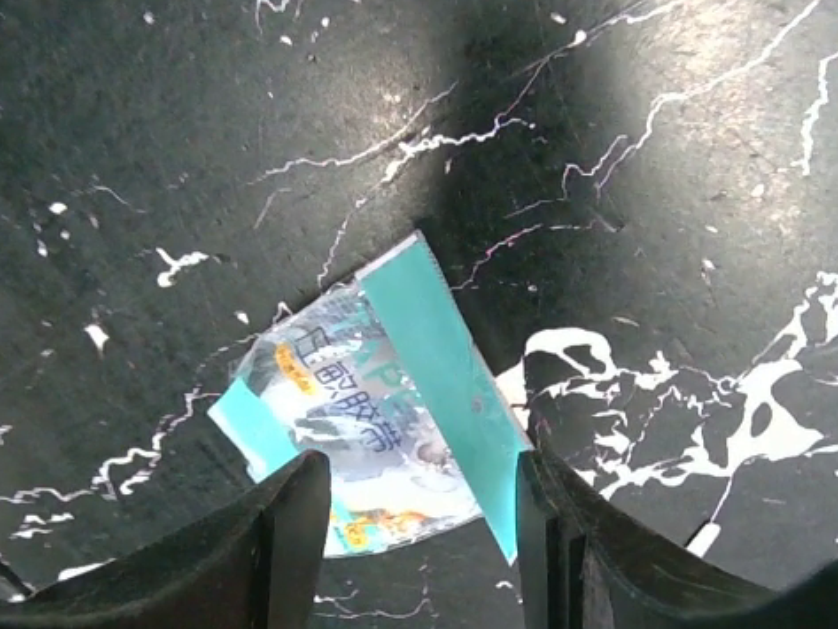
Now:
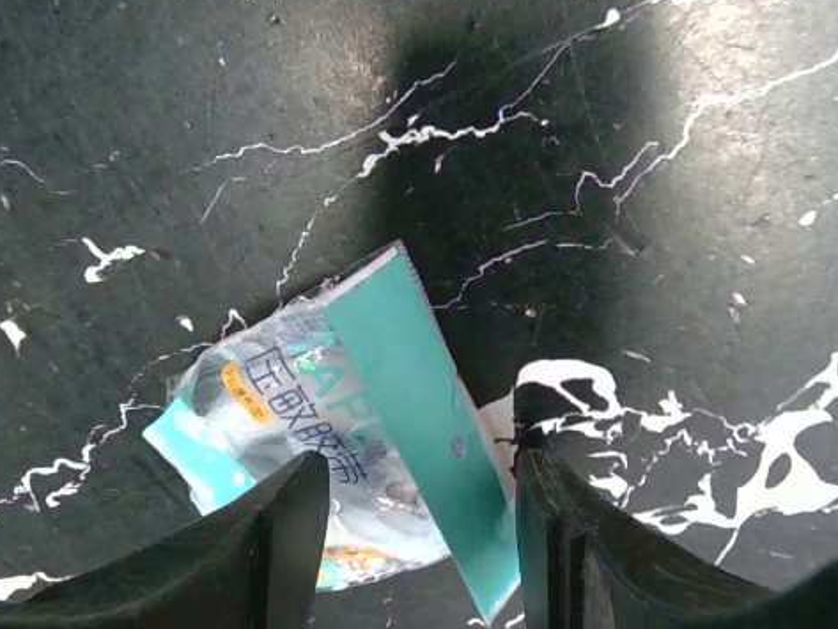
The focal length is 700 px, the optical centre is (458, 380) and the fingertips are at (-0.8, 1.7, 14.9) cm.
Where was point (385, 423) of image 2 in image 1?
[416, 390]
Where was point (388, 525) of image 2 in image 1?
[422, 486]
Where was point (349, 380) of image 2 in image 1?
[383, 352]
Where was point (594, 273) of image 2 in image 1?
[583, 250]
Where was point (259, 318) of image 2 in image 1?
[304, 305]
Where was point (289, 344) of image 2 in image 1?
[330, 324]
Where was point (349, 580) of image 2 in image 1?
[389, 543]
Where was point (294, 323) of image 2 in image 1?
[334, 307]
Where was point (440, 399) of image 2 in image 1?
[461, 369]
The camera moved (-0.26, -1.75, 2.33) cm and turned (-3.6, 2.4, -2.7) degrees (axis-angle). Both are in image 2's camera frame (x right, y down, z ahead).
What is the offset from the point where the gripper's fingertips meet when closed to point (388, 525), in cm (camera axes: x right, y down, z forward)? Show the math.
Same point in image 1: (422, 486)
Lens distortion: small
Without the rotation = (422, 486) rotated by (3.6, -2.4, 2.7) degrees = (389, 439)
Disparity in y = 439 − 525 = -86 px
Pixels from centre = 439 − 380 = 59 px
Depth = (focal length × move down − pixels from centre × move ahead) ÷ disparity = (700 × (-1.75) − 59 × 2.33) ÷ (-86) = (-1225 − 137.47) ÷ (-86) = -1362.47 ÷ (-86) = 15.8 cm
Right of the camera = (x − centre x) × depth ÷ focal length = (388 − 458) × 15.8 ÷ 700 = -1.6 cm
Down from the camera = (y − centre y) × depth ÷ focal length = (525 − 380) × 15.8 ÷ 700 = 3.3 cm
Offset = (right, down, depth) − fingertips = (-1.6, 3.3, 15.8) − (-0.8, 1.7, 14.9) = (-0.8, 1.6, 0.9) cm
Would closing now pinch that exact spot? maybe
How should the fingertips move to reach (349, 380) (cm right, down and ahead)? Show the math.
Same point in image 1: (383, 352)
Lens distortion: small
Without the rotation = (383, 352) rotated by (3.6, -2.4, 2.7) degrees = (355, 303)
Disparity in y = 303 − 380 = -77 px
Pixels from centre = 303 − 380 = -77 px
Depth = (focal length × move down − pixels from centre × move ahead) ÷ disparity = (700 × (-1.75) − (-77) × 2.33) ÷ (-77) = (-1225 − (-179.41)) ÷ (-77) = -1045.59 ÷ (-77) = 13.6 cm
Right of the camera = (x − centre x) × depth ÷ focal length = (349 − 458) × 13.6 ÷ 700 = -2.1 cm
Down from the camera = (y − centre y) × depth ÷ focal length = (380 − 380) × 13.6 ÷ 700 = 0.0 cm
Offset = (right, down, depth) − fingertips = (-2.1, 0.0, 13.6) − (-0.8, 1.7, 14.9) = (-1.3, -1.7, -1.3) cm
Would closing now pinch that exact spot? no
